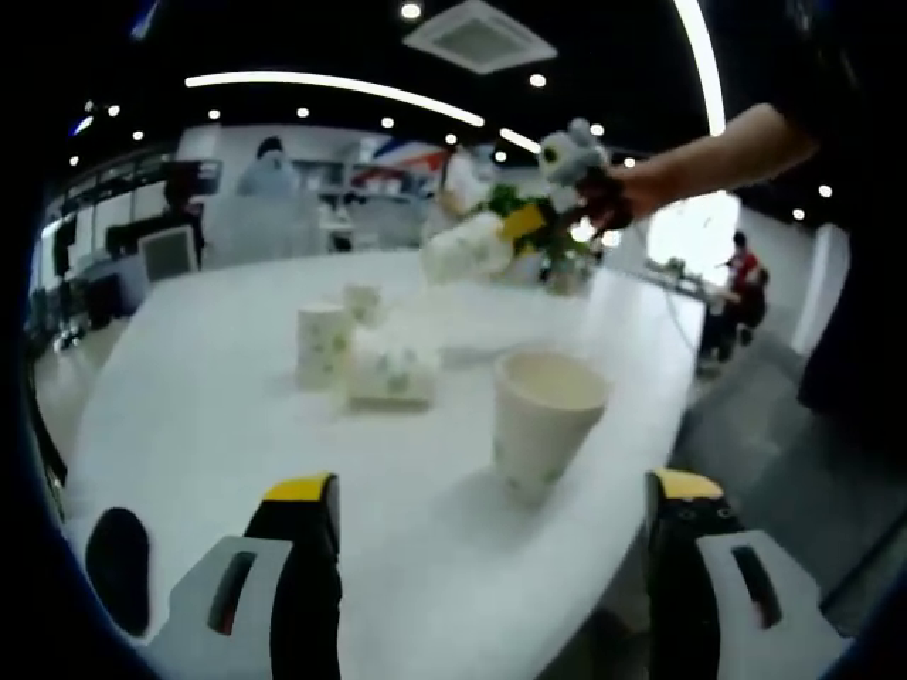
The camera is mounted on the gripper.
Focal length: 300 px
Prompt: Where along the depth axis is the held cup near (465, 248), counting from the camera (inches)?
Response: 11.8 inches

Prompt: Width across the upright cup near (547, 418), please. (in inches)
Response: 2.4 inches

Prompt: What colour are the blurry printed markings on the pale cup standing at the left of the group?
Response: green

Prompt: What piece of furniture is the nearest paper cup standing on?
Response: a white table

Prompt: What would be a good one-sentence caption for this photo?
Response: A gripper faces paper cups on a white table while a person reaches in from the right with a handheld device.

